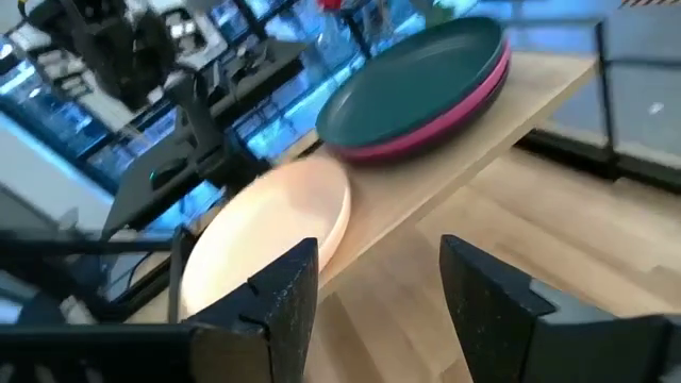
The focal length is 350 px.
So how far away from us is the spot at (x=529, y=77) in this picture in centimeters?
=> ~30.7 cm
How much farther away does the spot at (x=127, y=222) sit than the spot at (x=541, y=195) in centimeters?
=> ~53.6 cm
Let me know whether the spot at (x=90, y=318) is farther from the camera than 100 cm. (Y/N)
=> N
Which lies at the greater depth: the spot at (x=297, y=40) or the spot at (x=335, y=146)?
=> the spot at (x=297, y=40)
Distance of the spot at (x=89, y=200) from the lens in centimeters?
=> ~302.3 cm
What's the spatial distance between the spot at (x=529, y=77) and the spot at (x=297, y=40) in centimeters?
=> ~84.1 cm
